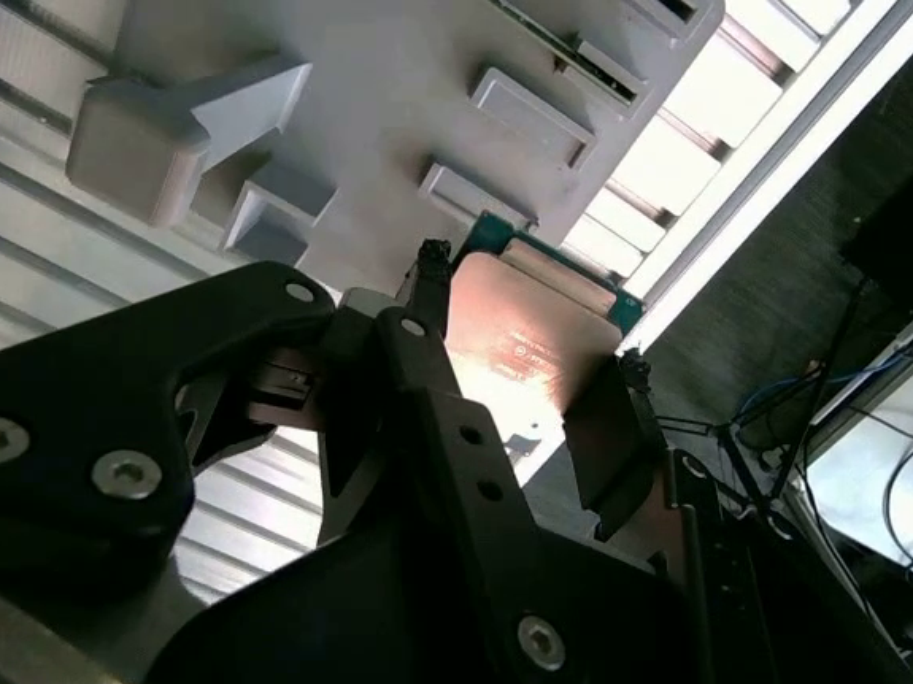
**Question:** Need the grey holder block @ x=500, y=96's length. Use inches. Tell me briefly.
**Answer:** I'd say 2.2 inches.

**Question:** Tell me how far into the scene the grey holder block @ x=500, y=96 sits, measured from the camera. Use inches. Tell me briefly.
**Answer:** It's about 10.7 inches away.

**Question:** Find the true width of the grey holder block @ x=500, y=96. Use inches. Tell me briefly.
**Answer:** Just about 0.7 inches.

